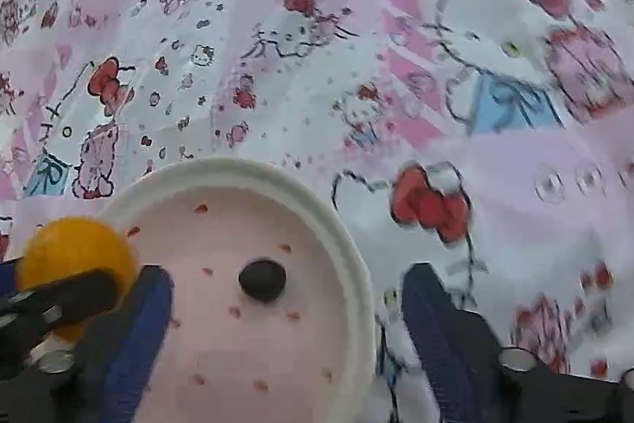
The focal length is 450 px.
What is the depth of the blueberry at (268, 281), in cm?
22.5
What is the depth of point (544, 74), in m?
0.211
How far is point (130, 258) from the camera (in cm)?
19.4
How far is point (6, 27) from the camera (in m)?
0.420
